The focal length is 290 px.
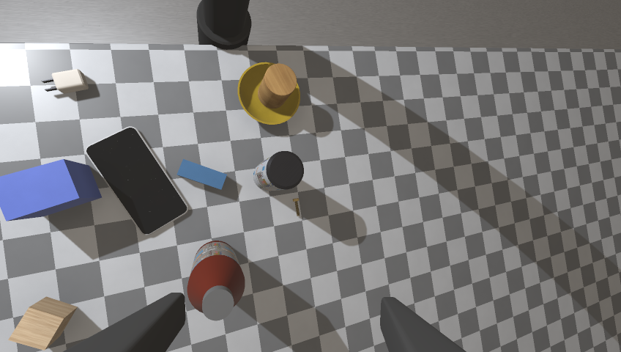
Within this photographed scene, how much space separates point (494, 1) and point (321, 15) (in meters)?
1.079

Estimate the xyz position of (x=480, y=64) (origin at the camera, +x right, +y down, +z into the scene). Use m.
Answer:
(0.412, -0.270, 0.705)

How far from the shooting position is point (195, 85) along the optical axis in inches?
19.33

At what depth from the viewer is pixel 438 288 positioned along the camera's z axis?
0.623 m

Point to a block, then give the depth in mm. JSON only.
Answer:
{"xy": [201, 174], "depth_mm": 460}

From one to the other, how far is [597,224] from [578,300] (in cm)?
21.6

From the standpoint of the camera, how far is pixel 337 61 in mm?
581

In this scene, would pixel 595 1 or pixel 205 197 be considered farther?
pixel 595 1

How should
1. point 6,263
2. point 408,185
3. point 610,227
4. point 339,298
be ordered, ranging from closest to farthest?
point 6,263, point 339,298, point 408,185, point 610,227

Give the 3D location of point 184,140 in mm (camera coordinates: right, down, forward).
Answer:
(-207, -58, 480)

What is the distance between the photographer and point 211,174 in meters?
0.465

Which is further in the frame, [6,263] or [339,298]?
[339,298]

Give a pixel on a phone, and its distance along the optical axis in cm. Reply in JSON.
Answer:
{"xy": [137, 180], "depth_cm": 44.7}

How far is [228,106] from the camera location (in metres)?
0.506

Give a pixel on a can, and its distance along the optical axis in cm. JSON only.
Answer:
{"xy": [279, 171], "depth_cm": 39.1}

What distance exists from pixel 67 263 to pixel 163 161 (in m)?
0.193

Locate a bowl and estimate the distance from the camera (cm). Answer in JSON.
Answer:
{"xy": [253, 101], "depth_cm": 51.7}

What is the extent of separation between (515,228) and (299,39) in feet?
3.398

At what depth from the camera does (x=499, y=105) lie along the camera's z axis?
0.716 metres

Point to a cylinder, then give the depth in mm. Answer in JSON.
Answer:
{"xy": [277, 86], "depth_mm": 454}

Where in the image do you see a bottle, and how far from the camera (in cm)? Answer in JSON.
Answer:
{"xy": [216, 279], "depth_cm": 31.6}

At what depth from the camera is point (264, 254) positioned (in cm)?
51.0

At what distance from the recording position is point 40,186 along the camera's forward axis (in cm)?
35.0
